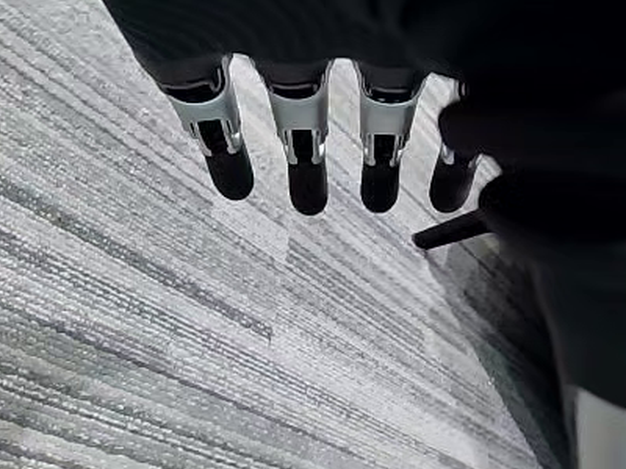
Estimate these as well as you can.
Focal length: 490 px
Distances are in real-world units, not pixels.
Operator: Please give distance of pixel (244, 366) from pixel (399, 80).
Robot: In the real scene, pixel (244, 366) and pixel (399, 80) are separated by 290 mm, point to point.
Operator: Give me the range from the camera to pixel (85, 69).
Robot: From where the picture was taken, pixel (85, 69) is about 419 mm away.
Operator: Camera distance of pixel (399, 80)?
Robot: Pixel (399, 80) has a depth from the camera of 144 mm.
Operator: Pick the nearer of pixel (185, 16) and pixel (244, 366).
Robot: Checking pixel (185, 16) against pixel (244, 366), the one with less depth is pixel (185, 16).
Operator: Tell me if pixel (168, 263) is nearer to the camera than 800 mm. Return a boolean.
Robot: true
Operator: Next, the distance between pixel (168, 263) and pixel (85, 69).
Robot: Pixel (85, 69) lies at a distance from pixel (168, 263) of about 169 mm.
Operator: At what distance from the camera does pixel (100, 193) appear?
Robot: Pixel (100, 193) sits 369 mm from the camera.
